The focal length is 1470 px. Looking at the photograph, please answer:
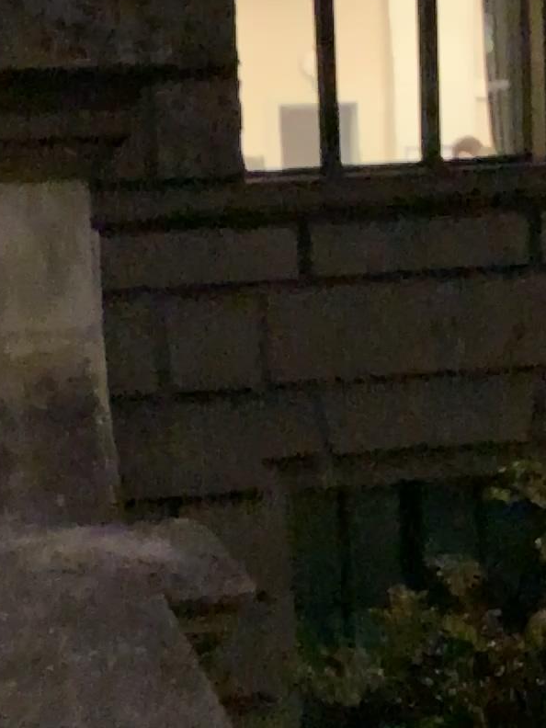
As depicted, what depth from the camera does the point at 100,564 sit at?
1.96m

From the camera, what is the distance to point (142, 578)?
1898 millimetres

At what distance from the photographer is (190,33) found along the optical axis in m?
2.77

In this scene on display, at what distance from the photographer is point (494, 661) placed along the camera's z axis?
2.12m

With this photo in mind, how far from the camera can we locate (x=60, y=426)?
8.83 ft
